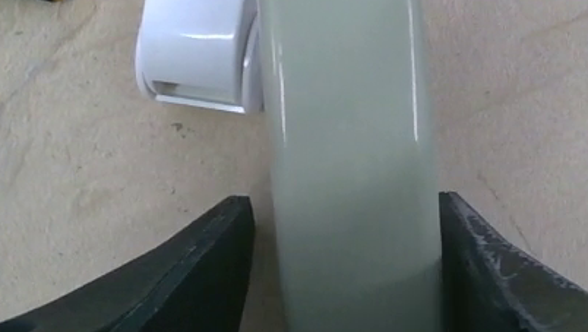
Q1. Which is closer: the surface at [398, 325], the surface at [24, 304]?
A) the surface at [398, 325] B) the surface at [24, 304]
A1. A)

Q2. Give me the range from the camera to the surface at [107, 244].
A) 15.9 centimetres B) 10.5 centimetres
A2. A)

Q3. Does the camera see the surface at [325, 24] at a greater distance than the surface at [167, 189]?
A) No B) Yes
A3. A)

Q4. camera to the surface at [578, 190] distance pls
A) 4.3 centimetres B) 2.3 centimetres C) 15.3 centimetres D) 8.1 centimetres
A4. C)

Q5. What distance separates the surface at [325, 24] from the surface at [375, 217]?
A) 4.9 centimetres B) 3.2 centimetres
A5. B)

Q6. Determine whether the surface at [375, 217] is positioned at a distance of less than 20 centimetres from the camera.
A) No B) Yes
A6. B)

